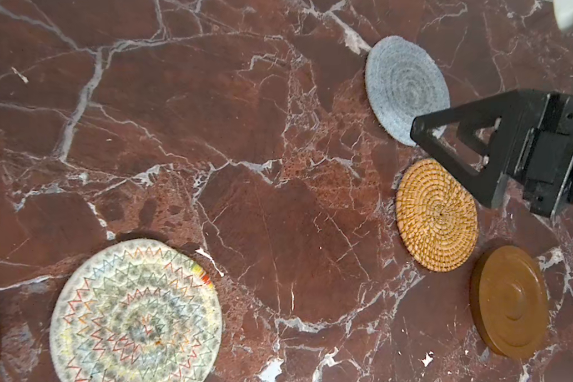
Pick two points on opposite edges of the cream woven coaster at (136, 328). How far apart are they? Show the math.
Actual span ≈ 10.7 cm
Edges: (61, 292), (212, 370)
Apparent span = sqrt((212 - 61)^2 + (370 - 292)^2) = 170 px
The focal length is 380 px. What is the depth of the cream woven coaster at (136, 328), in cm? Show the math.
Depth = focal length * actual span / apparent span = 380 * 10.7 / 170 = 23.9 cm
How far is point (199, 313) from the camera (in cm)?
26.3
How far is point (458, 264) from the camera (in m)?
0.376
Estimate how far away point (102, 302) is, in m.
0.240
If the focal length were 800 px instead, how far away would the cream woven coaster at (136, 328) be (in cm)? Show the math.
Depth = focal length * actual span / apparent span = 800 * 10.7 / 170 = 50.4 cm
